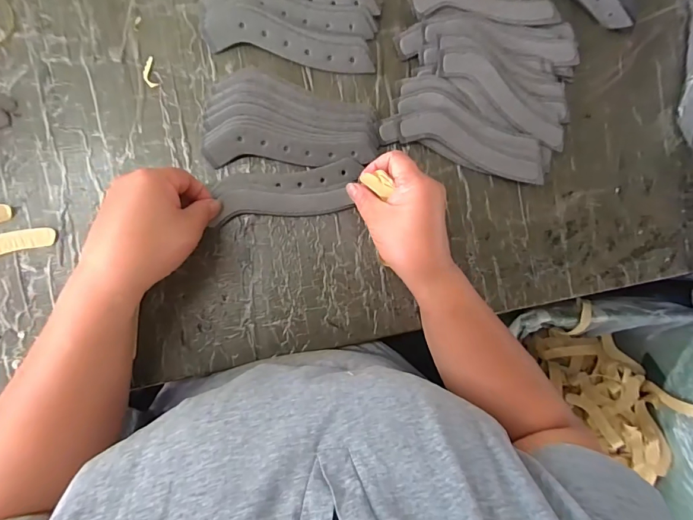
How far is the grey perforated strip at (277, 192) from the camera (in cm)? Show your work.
Opposite edges: (211, 193), (361, 172)
True size ≈ 14.6 cm
Size in pixels = √((361 − 211)² + (193 − 172)²) = 151 px
Focal length ≈ 410 px
Depth = focal length × true size / size in pixels = 410 × 14.6 / 151 = 39.6 cm
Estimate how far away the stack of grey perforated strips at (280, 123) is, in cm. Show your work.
Opposite edges: (203, 121), (377, 120)
True size ≈ 16.8 cm
Size in pixels = √((377 − 203)² + (121 − 120)²) = 174 px
Depth = focal length × true size / size in pixels = 410 × 16.8 / 174 = 39.6 cm
